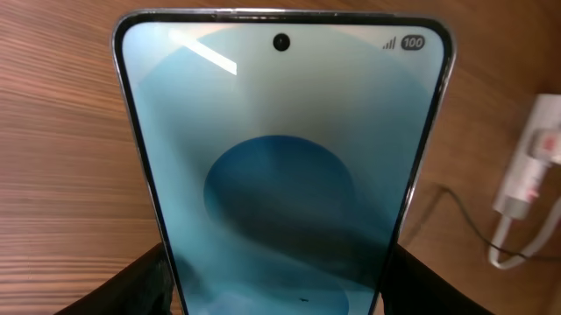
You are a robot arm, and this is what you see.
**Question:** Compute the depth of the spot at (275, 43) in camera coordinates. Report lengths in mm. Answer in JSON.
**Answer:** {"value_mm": 61}

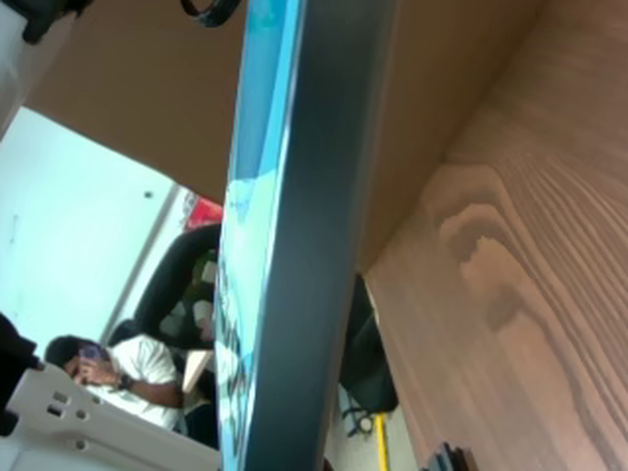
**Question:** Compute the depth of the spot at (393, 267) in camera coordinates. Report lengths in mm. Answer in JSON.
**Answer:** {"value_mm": 849}

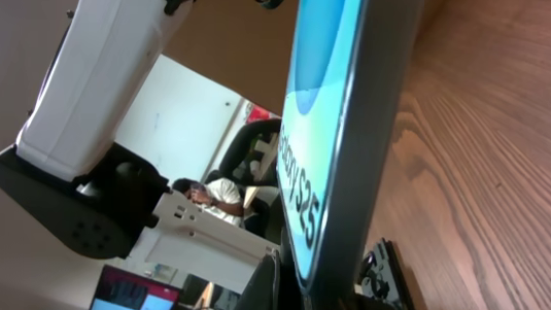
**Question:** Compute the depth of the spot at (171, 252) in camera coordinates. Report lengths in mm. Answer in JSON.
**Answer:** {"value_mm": 336}

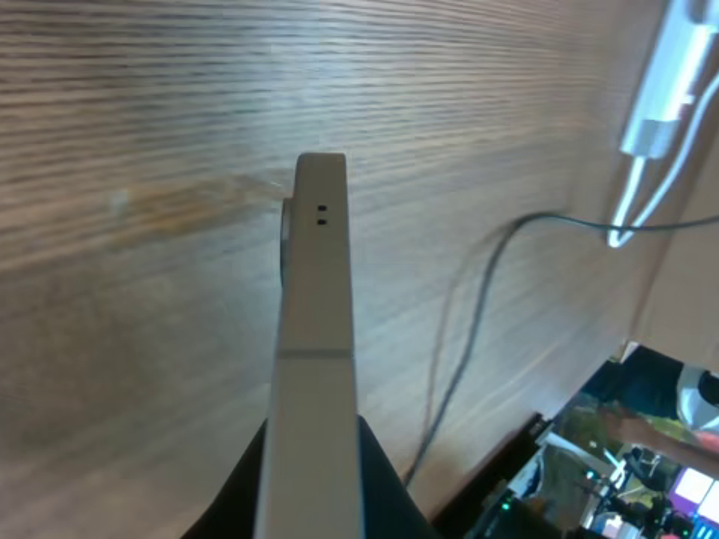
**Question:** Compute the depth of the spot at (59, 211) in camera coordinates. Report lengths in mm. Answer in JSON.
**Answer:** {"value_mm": 117}

